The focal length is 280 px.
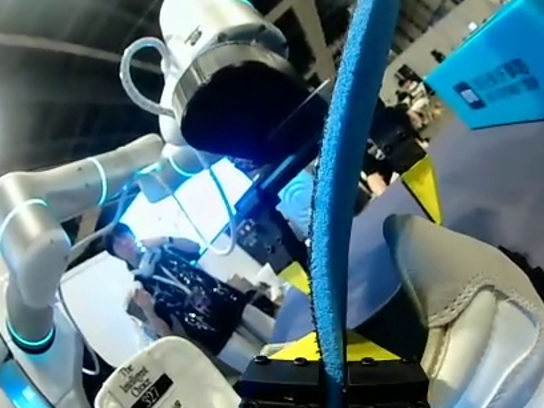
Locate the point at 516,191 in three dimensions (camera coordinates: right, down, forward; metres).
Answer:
(0.242, -0.019, 0.203)

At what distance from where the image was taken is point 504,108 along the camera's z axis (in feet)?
0.947

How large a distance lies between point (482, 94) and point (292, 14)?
683.7 centimetres

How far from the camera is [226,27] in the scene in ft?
0.633

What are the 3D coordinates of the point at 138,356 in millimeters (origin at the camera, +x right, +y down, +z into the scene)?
(-84, 85, 135)

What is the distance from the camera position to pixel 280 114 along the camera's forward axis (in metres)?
0.176

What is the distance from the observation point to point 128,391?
116 millimetres

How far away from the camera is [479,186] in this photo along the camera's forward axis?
282 millimetres

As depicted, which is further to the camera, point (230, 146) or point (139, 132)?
point (139, 132)

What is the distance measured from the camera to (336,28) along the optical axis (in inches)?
241.98

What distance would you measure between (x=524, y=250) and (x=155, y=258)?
1.709 meters

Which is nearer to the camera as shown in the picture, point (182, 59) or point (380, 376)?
point (380, 376)

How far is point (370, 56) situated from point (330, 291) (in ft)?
0.214

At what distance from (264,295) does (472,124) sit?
3876 mm

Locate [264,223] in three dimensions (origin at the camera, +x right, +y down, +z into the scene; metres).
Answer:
(-0.006, 0.014, 0.209)

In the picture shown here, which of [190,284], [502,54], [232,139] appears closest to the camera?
[232,139]

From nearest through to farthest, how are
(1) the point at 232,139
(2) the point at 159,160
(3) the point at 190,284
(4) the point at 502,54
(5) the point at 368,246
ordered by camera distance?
(1) the point at 232,139
(4) the point at 502,54
(5) the point at 368,246
(2) the point at 159,160
(3) the point at 190,284

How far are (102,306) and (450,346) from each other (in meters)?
3.603

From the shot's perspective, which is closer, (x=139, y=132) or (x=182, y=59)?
(x=182, y=59)

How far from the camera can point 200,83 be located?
13.4 centimetres

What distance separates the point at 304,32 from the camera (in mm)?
6084

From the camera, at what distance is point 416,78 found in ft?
19.082

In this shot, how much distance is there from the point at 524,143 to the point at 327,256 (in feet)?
1.140
